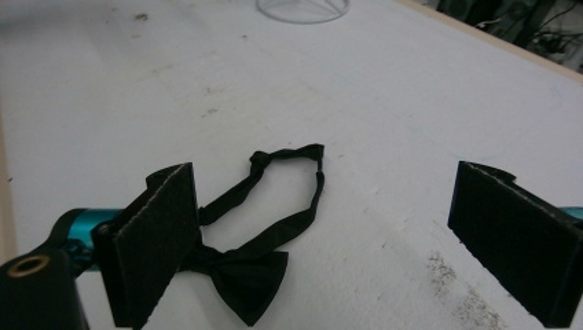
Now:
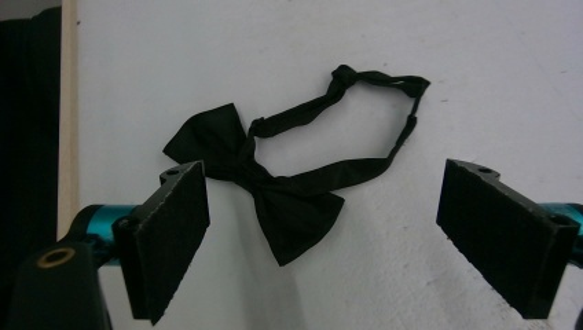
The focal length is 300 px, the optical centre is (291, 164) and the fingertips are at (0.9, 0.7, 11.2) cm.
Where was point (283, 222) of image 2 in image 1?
[242, 287]
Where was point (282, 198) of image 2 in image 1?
[235, 268]
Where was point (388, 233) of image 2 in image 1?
[333, 268]
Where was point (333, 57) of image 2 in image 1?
[248, 148]
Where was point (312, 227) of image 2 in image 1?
[266, 283]
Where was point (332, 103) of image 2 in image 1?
[256, 181]
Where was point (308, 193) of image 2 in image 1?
[256, 255]
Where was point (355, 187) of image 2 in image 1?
[294, 240]
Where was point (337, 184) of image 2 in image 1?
[278, 242]
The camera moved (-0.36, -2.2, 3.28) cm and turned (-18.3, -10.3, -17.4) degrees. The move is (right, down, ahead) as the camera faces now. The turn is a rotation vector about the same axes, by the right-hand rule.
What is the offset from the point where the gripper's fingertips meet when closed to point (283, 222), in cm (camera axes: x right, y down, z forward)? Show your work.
In image 1: (242, 287)
Lens distortion: small
Corrected for the turn = (242, 287) rotated by (18.3, 10.3, 17.4) degrees = (280, 174)
Parallax in y = 174 − 222 = -48 px
Pixels from centre = 174 − 164 = 10 px
Depth = (focal length × move down − pixels from centre × move ahead) / parallax = (300 × (-2.2) − 10 × 3.28) / (-48) = (-660 − 32.8) / (-48) = -692.8 / (-48) = 14.4 cm
Right of the camera = (x − centre x) × depth / focal length = (283 − 291) × 14.4 / 300 = -0.4 cm
Down from the camera = (y − centre y) × depth / focal length = (222 − 164) × 14.4 / 300 = 2.8 cm
Offset = (right, down, depth) − fingertips = (-0.4, 2.8, 14.4) − (0.9, 0.7, 11.2) = (-1.3, 2.1, 3.2) cm
Between the fingers? no
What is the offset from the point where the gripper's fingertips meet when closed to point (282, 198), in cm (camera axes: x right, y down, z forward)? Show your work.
In image 1: (235, 268)
Lens distortion: small
Corrected for the turn = (235, 268) rotated by (18.3, 10.3, 17.4) degrees = (278, 156)
Parallax in y = 156 − 198 = -42 px
Pixels from centre = 156 − 164 = -8 px
Depth = (focal length × move down − pixels from centre × move ahead) / parallax = (300 × (-2.2) − (-8) × 3.28) / (-42) = (-660 − (-26.24)) / (-42) = -633.76 / (-42) = 15.1 cm
Right of the camera = (x − centre x) × depth / focal length = (282 − 291) × 15.1 / 300 = -0.5 cm
Down from the camera = (y − centre y) × depth / focal length = (198 − 164) × 15.1 / 300 = 1.7 cm
Offset = (right, down, depth) − fingertips = (-0.5, 1.7, 15.1) − (0.9, 0.7, 11.2) = (-1.4, 1.0, 3.9) cm
Between the fingers? no
